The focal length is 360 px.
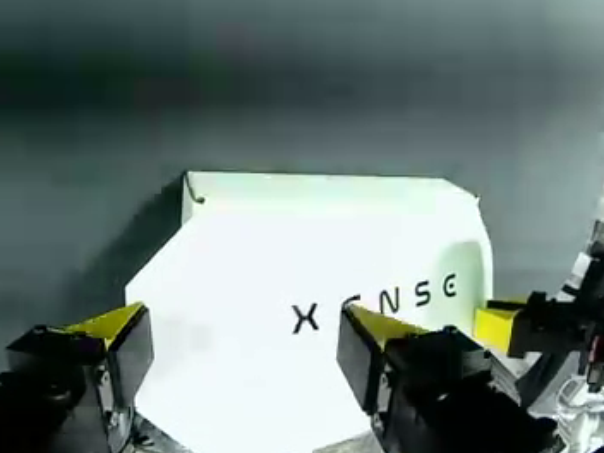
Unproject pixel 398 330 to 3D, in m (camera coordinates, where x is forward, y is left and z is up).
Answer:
(0.099, -0.028, -0.030)

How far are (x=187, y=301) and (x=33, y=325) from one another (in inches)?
5.54

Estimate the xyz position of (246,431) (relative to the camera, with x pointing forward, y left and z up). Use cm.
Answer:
(16.6, 2.5, -10.8)

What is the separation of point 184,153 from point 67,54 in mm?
85

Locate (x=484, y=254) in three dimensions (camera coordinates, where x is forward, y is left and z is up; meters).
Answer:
(0.249, -0.138, -0.025)

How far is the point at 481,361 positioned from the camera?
0.267 feet

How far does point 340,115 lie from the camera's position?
216 millimetres

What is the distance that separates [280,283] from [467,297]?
14.6cm

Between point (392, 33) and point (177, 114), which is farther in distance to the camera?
point (392, 33)

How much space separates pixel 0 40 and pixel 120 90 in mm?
76

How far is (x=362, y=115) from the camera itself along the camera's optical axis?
223 mm

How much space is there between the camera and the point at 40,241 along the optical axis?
175mm

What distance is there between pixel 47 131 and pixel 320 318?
174 millimetres

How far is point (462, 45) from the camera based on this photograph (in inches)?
9.16

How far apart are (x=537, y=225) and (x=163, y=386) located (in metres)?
0.442

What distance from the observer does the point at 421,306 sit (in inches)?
8.41

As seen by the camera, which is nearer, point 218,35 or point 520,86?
point 218,35

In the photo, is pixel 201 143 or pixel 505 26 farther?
pixel 505 26

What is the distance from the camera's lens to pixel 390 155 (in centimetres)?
24.5

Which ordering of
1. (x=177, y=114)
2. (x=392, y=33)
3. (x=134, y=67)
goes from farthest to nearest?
1. (x=392, y=33)
2. (x=177, y=114)
3. (x=134, y=67)

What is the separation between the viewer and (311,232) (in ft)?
0.597

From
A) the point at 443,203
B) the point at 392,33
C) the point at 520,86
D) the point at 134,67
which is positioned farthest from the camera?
the point at 520,86

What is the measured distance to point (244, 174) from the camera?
20.3 centimetres
